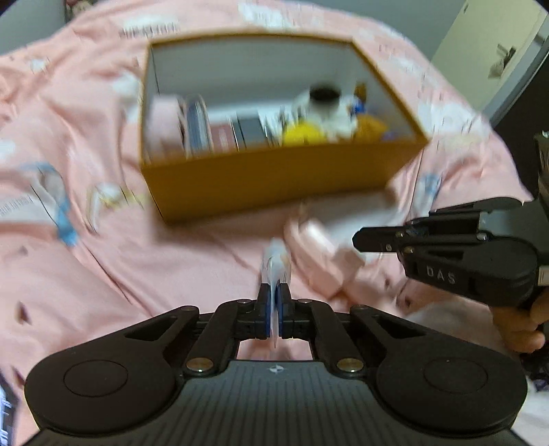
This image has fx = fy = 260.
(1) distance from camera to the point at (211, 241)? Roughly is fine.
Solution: 11 inches.
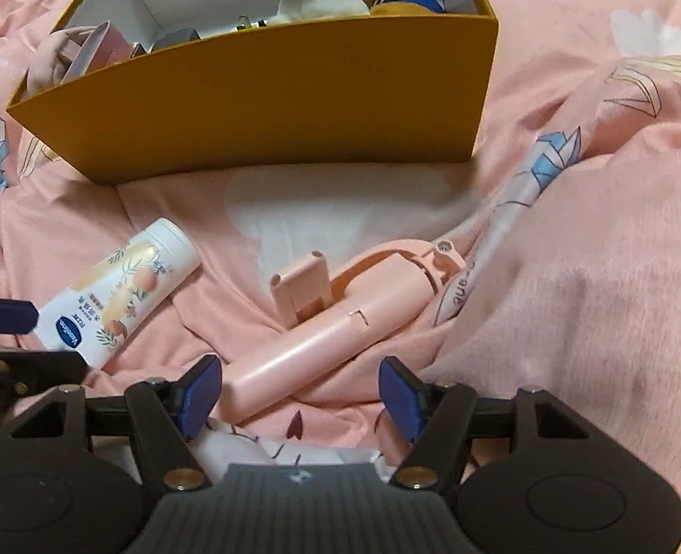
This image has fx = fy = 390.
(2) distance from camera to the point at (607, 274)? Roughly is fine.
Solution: 4 inches.
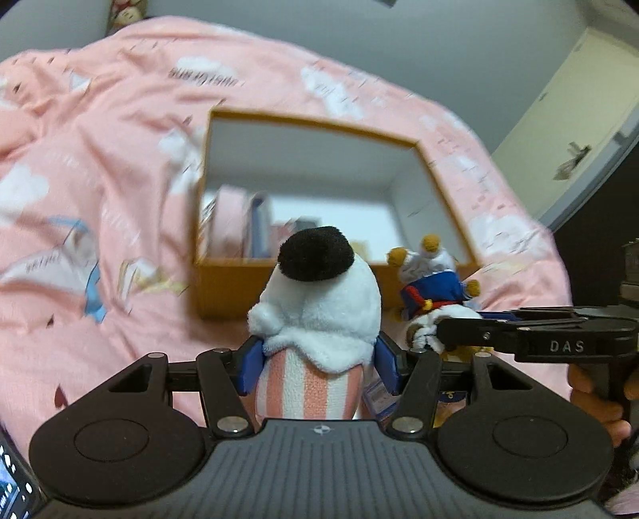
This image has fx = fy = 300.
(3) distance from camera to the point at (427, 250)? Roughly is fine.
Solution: 9 inches.
